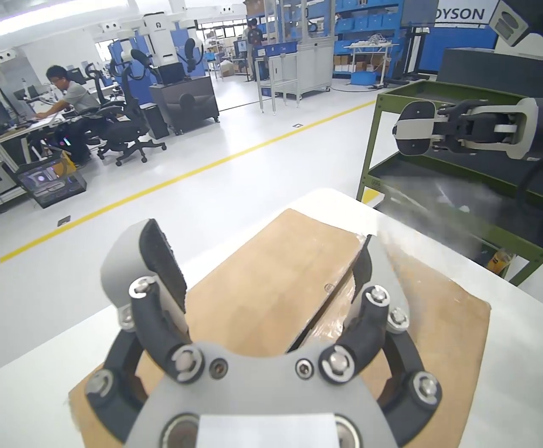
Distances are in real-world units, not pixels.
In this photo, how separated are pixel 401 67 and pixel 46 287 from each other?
6.263m

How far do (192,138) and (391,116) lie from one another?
2.892 m

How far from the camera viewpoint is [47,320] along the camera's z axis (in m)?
1.059

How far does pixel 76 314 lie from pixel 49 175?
181.1 centimetres

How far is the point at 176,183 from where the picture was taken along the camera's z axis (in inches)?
81.11

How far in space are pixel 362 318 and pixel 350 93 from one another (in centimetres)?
490.6

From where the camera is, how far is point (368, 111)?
302.9 centimetres

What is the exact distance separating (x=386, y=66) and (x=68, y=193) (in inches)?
231.24

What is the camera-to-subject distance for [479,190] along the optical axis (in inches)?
31.67

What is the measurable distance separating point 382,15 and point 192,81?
3740 millimetres

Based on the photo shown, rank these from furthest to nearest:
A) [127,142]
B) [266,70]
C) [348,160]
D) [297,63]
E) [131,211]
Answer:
[266,70] → [297,63] → [127,142] → [348,160] → [131,211]

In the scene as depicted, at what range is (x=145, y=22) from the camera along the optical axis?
2534mm

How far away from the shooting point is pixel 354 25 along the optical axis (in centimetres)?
381.6

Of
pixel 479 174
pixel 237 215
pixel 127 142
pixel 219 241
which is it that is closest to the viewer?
pixel 479 174

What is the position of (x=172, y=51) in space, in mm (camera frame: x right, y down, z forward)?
(-1353, -2584, 2848)

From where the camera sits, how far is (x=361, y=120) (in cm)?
279.4

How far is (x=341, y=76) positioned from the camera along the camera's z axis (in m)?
4.950

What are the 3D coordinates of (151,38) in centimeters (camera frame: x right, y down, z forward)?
(-159.3, -264.4, 265.5)

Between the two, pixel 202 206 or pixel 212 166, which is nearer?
pixel 202 206

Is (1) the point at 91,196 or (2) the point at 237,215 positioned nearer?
(2) the point at 237,215

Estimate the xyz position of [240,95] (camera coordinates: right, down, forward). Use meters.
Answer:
(-0.569, -3.145, 4.781)

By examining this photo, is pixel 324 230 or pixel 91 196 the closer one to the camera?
pixel 324 230

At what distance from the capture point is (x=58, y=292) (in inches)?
47.23
